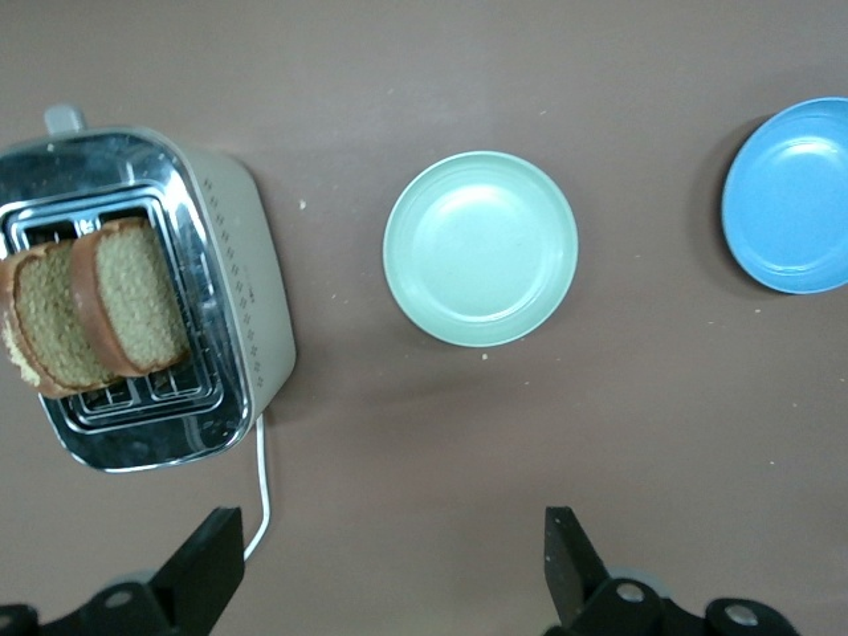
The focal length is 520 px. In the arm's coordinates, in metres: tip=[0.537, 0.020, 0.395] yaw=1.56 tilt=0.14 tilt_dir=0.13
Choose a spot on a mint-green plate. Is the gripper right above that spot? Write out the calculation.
Mint-green plate: at (480, 249)
Where the gripper would land: (410, 299)
Error right in the picture ≈ 0.074 m
Error up in the picture ≈ 0.050 m
Picture right, in the arm's axes = (cos(yaw), sin(yaw)) = (cos(1.56), sin(1.56)) = (0.011, 1.000)
Picture up, in the arm's axes = (-sin(yaw), cos(yaw)) = (-1.000, 0.011)
Move = error right × picture right + error up × picture up = 0.074 × (0.011, 1.000) + 0.050 × (-1.000, 0.011) = (-0.049, 0.075) m
Target = tip + move = (0.537, 0.020) + (-0.049, 0.075) = (0.488, 0.095) m
Distance to move = √((-0.049)² + 0.075²) = 0.090 m
Lined up (within 0.02 m)? 0.090 ≥ 0.02, so no
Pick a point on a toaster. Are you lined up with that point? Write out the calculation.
Toaster: at (245, 293)
Where the gripper would land: (410, 299)
Error right in the picture ≈ -0.131 m
Error up in the picture ≈ 0.031 m
Picture right, in the arm's axes = (cos(yaw), sin(yaw)) = (cos(1.56), sin(1.56)) = (0.011, 1.000)
Picture up, in the arm's axes = (-sin(yaw), cos(yaw)) = (-1.000, 0.011)
Move = error right × picture right + error up × picture up = -0.131 × (0.011, 1.000) + 0.031 × (-1.000, 0.011) = (-0.032, -0.131) m
Target = tip + move = (0.537, 0.020) + (-0.032, -0.131) = (0.505, -0.111) m
Distance to move = √((-0.032)² + (-0.131)²) = 0.135 m
Lined up (within 0.02 m)? 0.135 ≥ 0.02, so no
